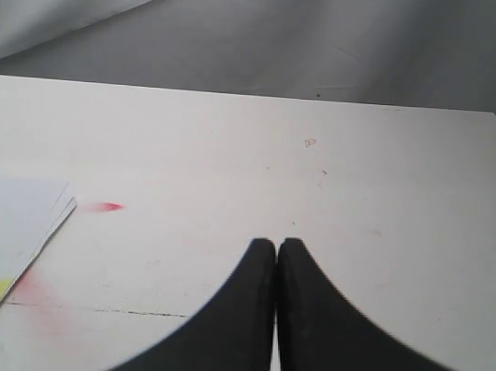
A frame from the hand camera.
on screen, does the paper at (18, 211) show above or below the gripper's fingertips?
Above.
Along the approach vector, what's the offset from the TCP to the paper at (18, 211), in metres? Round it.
Approximately 0.28 m.
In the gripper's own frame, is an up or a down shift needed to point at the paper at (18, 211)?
Down.
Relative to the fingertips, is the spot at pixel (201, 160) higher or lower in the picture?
Higher.
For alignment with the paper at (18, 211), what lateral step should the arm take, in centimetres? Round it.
Left by 22 cm.
